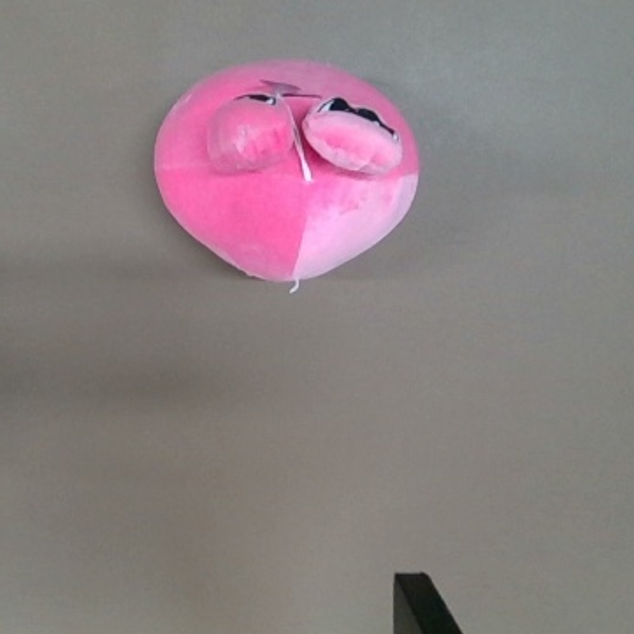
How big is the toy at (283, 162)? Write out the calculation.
True size ≈ 16.0 cm
Edge pixels: (202, 81), (370, 249)
Apparent size = √((370 − 202)² + (249 − 81)²) = 238 px
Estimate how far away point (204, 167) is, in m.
0.431
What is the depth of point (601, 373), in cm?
58.2
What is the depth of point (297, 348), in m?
0.594
